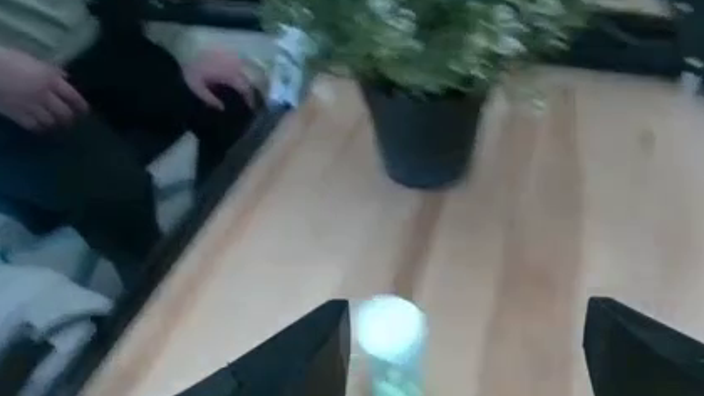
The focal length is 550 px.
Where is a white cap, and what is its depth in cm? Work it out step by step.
Pixel: (388, 317)
Edges: (389, 296), (389, 361)
Apparent size = 361 − 296 = 65 px
Actual size ≈ 2.7 cm
Distance = focal length × actual size ÷ apparent size = 550 × 2.7 ÷ 65 = 22.8 cm
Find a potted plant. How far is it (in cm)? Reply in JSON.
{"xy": [424, 5], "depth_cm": 23.9}
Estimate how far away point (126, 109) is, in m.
1.009
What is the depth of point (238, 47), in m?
1.051
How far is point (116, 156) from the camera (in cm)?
91.2
